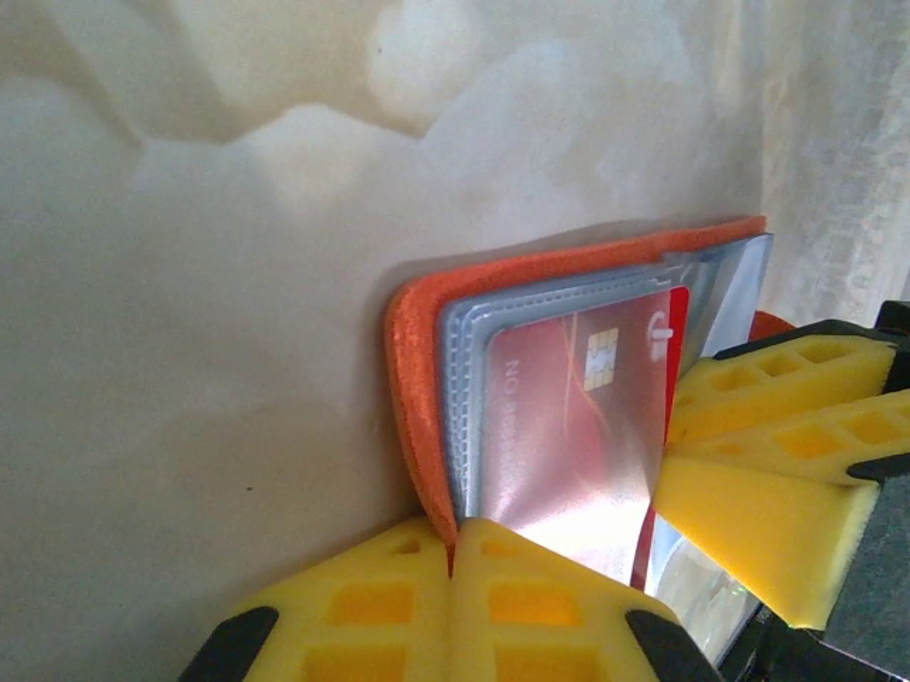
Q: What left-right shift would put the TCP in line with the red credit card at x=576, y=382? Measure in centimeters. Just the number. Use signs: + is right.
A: 2.2
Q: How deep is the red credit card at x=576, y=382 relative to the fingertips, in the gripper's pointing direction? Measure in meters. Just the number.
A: 0.016
